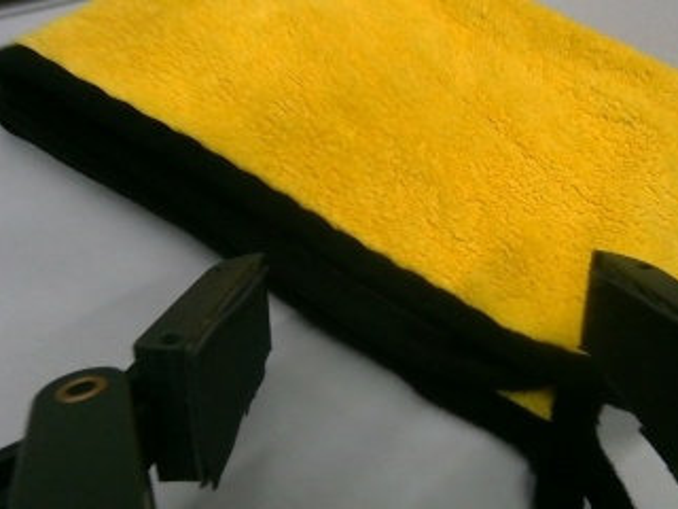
Compare the depth of pixel (645, 119) and pixel (261, 325). Which is farther?
Pixel (645, 119).
what is distance of pixel (56, 85) to the camera
Answer in mm.
136 mm.
Is pixel (657, 119) more distant from the camera than 100 mm?
Yes.
What's the spatial distance between pixel (117, 128) and pixel (456, 310) (mm)?
105 mm.
distance camera pixel (456, 310)
Answer in mm.
115 mm.
